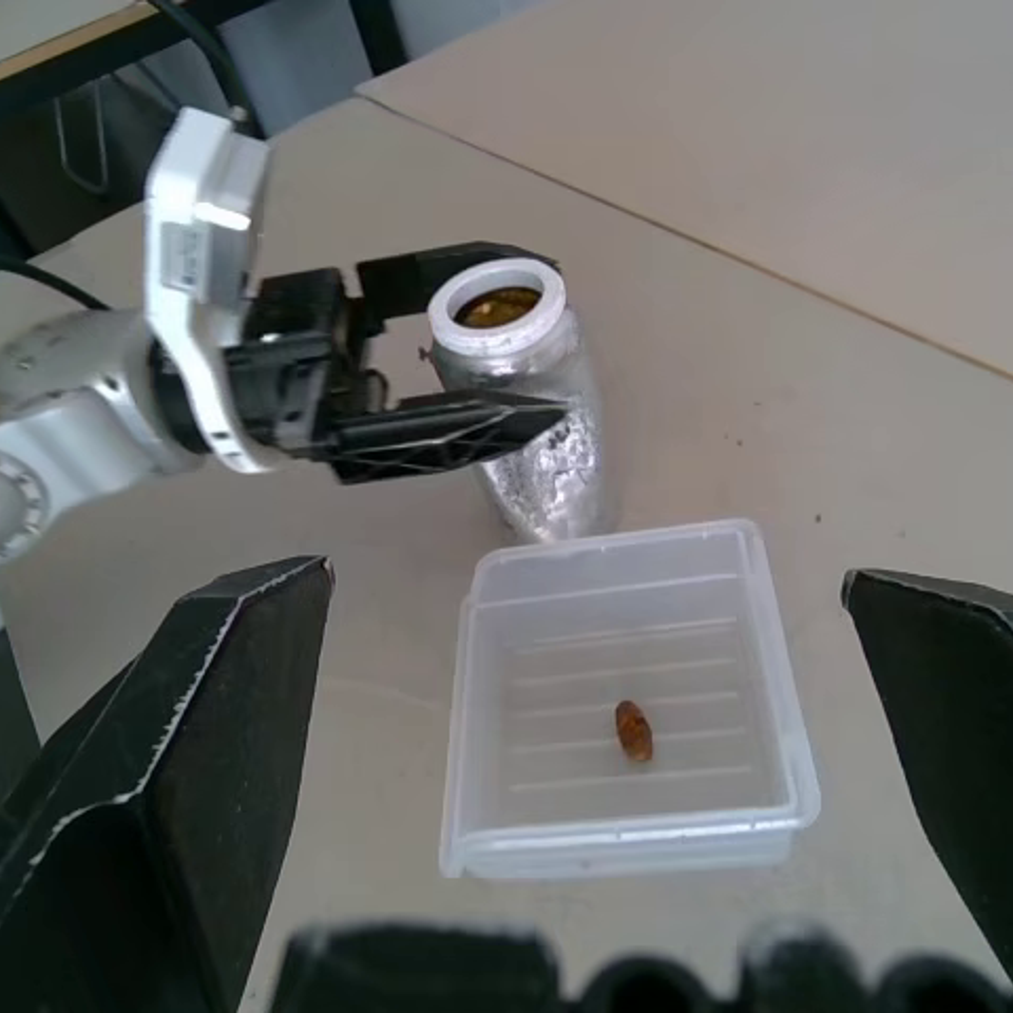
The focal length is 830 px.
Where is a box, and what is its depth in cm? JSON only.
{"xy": [657, 621], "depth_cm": 29.6}
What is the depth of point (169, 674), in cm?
6.8
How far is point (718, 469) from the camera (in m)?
0.34
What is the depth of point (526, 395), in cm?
27.2
